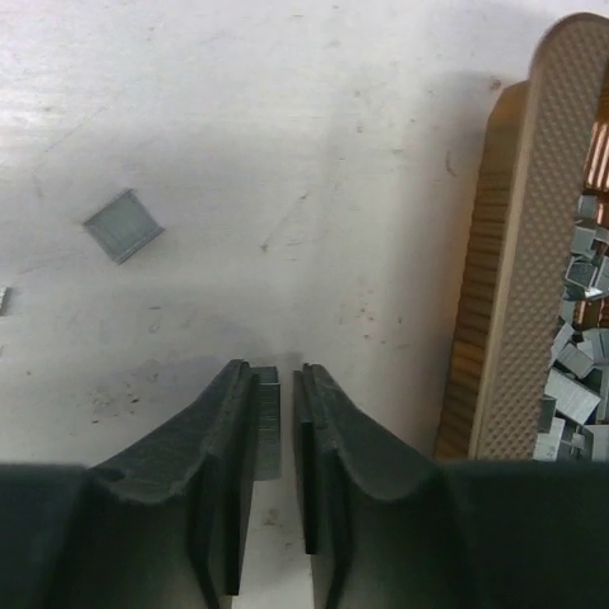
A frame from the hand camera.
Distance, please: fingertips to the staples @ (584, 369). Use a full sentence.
The separation between the fingertips and the staples @ (584, 369) measures 4 inches.

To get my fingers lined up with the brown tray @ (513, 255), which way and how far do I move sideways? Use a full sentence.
To line the gripper up with the brown tray @ (513, 255), it needs to move 2 inches right.

